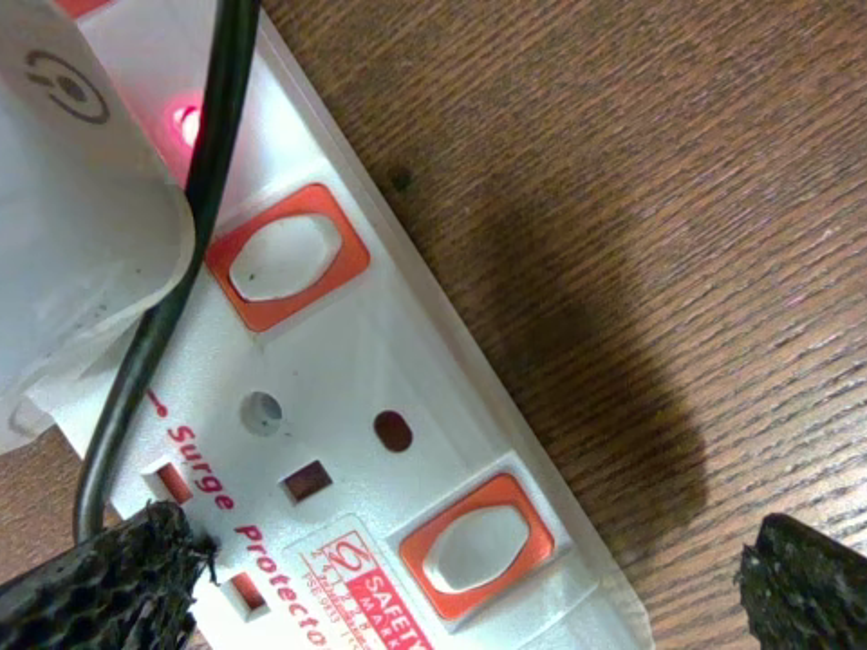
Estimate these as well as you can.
> Find the white adapter and give the pixel.
(13, 199)
